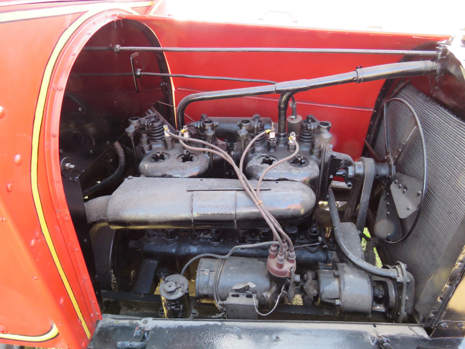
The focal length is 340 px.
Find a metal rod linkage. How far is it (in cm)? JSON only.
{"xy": [263, 50], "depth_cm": 96.8}
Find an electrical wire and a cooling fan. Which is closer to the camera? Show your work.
Electrical wire: at (258, 198), depth ~ 85.1 cm
Cooling fan: at (399, 183), depth ~ 103.2 cm
Depths: 85.1 < 103.2
Closer: electrical wire
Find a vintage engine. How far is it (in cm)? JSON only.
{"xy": [232, 220], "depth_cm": 89.5}
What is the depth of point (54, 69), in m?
0.741
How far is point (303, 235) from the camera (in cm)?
112.4
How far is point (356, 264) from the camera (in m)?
0.936
